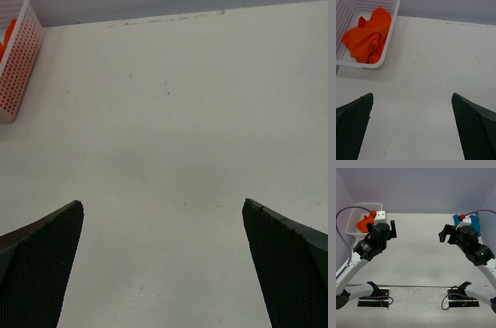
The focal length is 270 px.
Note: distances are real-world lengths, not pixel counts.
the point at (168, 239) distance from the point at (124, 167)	17 centimetres
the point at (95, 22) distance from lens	69 centimetres
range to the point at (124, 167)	53 centimetres
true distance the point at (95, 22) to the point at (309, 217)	66 centimetres
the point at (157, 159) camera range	52 centimetres
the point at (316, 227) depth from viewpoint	41 centimetres
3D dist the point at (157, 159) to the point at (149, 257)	18 centimetres
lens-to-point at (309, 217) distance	41 centimetres
